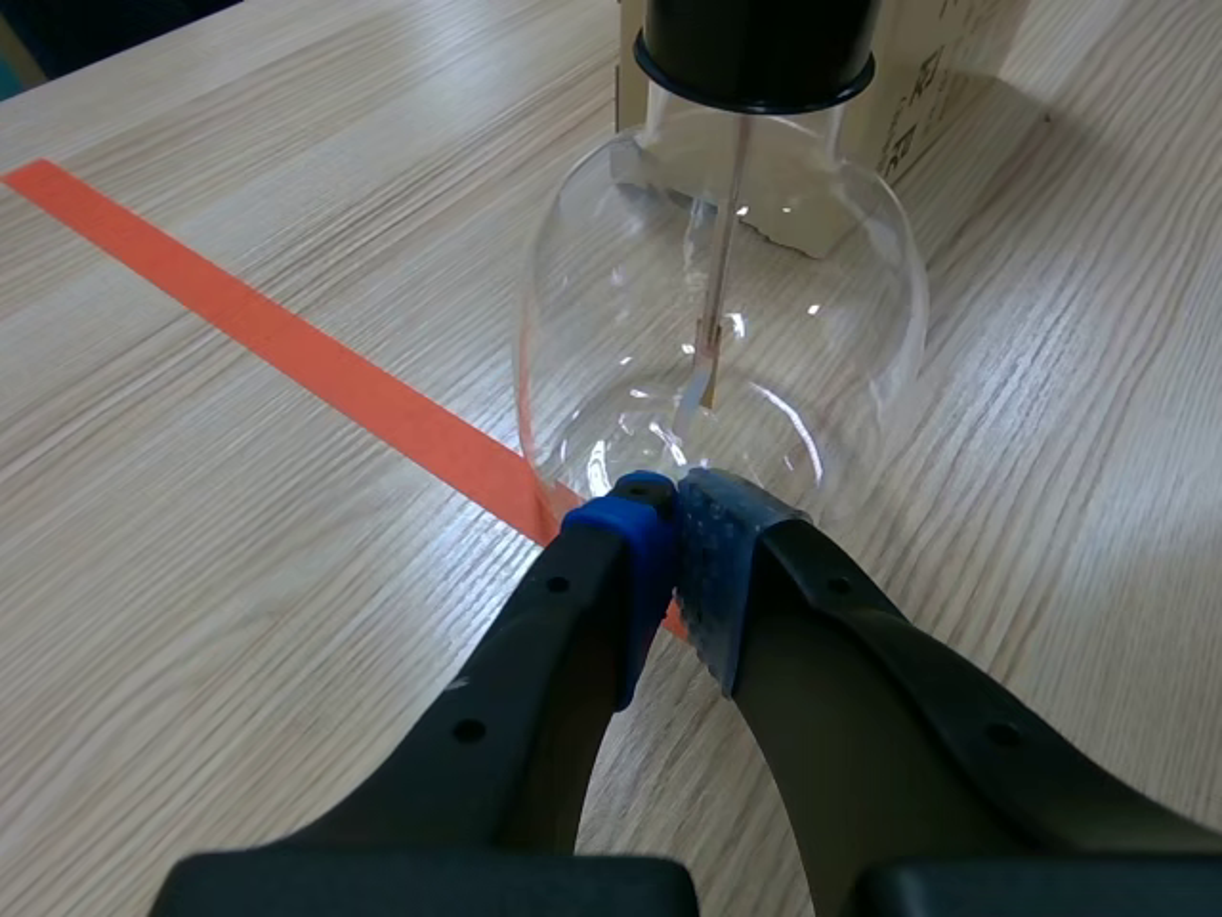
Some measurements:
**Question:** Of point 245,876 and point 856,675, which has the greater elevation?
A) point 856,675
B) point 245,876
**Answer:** B) point 245,876

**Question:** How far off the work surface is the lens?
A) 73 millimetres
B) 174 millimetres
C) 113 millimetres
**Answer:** B) 174 millimetres

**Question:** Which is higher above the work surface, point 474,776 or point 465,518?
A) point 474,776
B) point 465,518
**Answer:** A) point 474,776

